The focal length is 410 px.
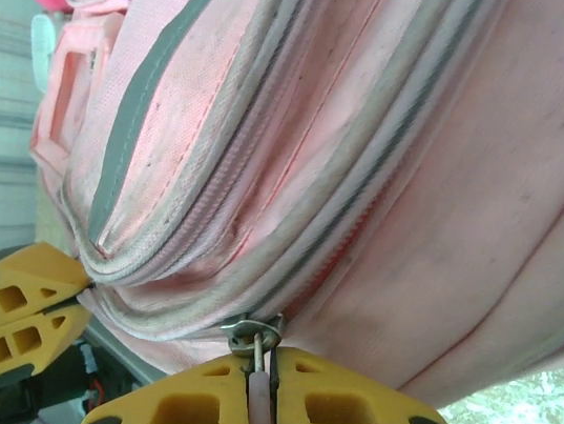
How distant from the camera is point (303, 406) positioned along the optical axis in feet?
0.220

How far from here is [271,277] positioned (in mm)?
95

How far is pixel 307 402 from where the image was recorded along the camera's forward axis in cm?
7.0

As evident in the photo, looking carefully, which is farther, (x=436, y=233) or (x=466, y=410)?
(x=466, y=410)

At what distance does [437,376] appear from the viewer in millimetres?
112

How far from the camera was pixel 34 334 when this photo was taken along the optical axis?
0.170 m

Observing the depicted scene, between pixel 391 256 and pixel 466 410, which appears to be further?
pixel 466 410

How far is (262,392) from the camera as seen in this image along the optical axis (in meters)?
0.072

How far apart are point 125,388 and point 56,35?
408mm

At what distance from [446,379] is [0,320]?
16.7 centimetres

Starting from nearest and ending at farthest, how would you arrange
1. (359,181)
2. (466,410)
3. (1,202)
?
(359,181) < (466,410) < (1,202)

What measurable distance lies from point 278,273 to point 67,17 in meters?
0.505

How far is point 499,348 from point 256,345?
6.6 centimetres

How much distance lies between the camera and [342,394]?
7.1 cm

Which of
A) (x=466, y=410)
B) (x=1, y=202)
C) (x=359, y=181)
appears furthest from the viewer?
(x=1, y=202)

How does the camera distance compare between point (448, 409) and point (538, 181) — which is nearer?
point (538, 181)

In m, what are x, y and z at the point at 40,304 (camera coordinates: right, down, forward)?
(-0.100, 0.038, 0.165)

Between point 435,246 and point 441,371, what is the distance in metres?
0.035

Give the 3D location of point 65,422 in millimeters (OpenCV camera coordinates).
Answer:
(-302, 293, 551)

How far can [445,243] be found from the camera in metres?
0.107

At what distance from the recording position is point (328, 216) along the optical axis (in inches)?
3.80

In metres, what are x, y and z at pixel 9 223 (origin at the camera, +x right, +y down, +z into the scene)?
(-0.471, 0.020, 0.688)

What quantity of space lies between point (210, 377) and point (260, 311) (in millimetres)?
24
